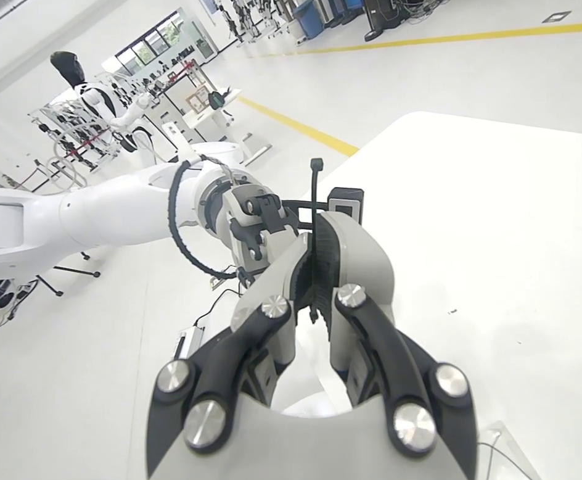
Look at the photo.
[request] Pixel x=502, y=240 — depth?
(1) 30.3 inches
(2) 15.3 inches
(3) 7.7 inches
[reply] (2) 15.3 inches
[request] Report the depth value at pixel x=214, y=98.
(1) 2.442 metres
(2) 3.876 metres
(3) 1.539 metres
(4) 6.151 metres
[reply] (1) 2.442 metres
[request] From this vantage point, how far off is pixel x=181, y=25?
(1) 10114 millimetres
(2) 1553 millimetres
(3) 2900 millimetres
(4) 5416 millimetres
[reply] (4) 5416 millimetres
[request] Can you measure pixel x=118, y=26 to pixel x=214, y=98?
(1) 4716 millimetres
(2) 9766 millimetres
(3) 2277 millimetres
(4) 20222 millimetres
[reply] (1) 4716 millimetres
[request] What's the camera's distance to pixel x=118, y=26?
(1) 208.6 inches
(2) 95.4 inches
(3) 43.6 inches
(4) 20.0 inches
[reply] (1) 208.6 inches
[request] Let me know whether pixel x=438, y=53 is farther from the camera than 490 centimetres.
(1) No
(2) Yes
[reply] (1) No
